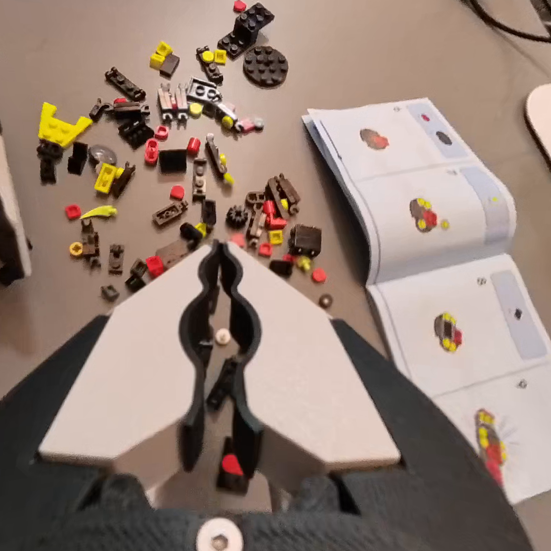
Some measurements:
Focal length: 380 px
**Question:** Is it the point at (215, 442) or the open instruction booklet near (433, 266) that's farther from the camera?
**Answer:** The open instruction booklet near (433, 266).

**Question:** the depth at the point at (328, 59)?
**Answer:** 294 mm.

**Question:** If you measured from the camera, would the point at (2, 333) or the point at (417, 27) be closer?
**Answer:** The point at (2, 333).

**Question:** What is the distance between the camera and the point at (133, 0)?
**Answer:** 263 mm.

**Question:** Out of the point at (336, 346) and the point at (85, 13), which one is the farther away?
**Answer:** The point at (85, 13).

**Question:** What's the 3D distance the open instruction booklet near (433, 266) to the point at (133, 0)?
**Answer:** 275 mm.

